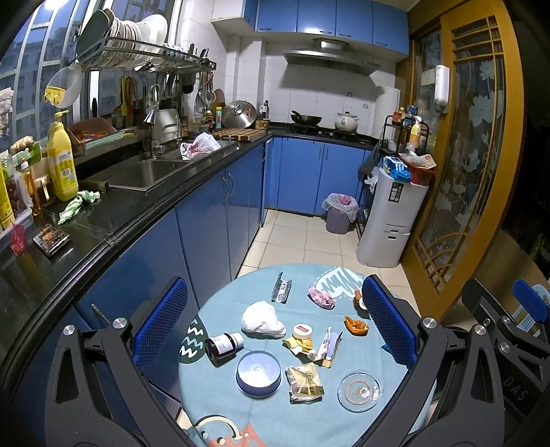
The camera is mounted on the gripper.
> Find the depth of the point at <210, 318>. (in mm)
409 mm.
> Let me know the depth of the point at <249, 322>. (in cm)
37.9 cm.
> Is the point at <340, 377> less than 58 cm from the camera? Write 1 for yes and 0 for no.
1
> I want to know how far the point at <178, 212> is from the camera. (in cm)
55.6 cm.
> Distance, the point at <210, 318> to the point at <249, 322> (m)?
0.095 m.
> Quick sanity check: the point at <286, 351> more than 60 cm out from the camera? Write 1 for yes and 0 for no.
0
